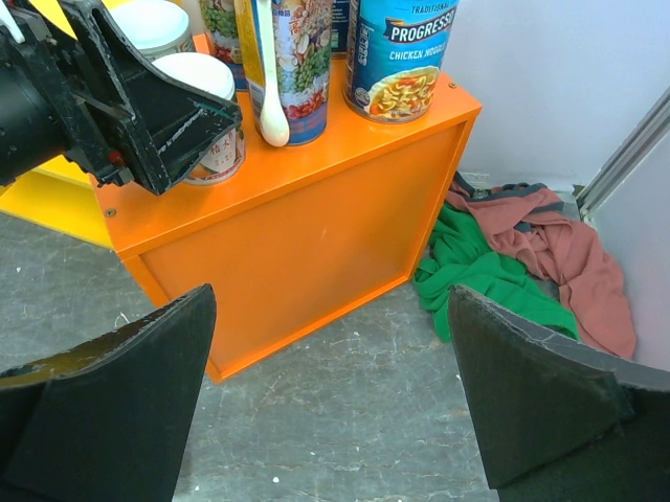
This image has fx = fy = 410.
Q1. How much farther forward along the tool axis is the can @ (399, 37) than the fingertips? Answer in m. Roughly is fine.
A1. 0.23 m

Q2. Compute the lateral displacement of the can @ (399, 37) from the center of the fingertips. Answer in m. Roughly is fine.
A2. 0.05 m to the right

